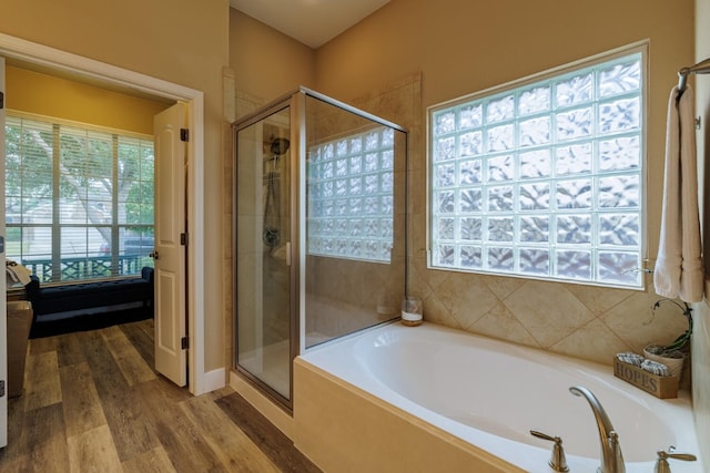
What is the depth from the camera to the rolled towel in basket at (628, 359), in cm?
141.4
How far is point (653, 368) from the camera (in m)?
1.311
